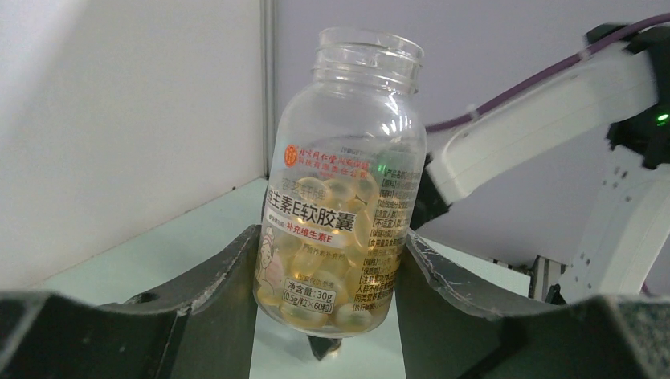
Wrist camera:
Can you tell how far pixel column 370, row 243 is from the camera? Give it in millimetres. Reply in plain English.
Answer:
I'd estimate 102 millimeters.
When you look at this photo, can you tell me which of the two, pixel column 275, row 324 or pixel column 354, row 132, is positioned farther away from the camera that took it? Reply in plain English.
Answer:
It's pixel column 275, row 324.
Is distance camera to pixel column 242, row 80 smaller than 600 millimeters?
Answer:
No
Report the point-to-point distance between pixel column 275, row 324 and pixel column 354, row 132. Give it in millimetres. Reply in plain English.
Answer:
It comes to 494 millimeters.
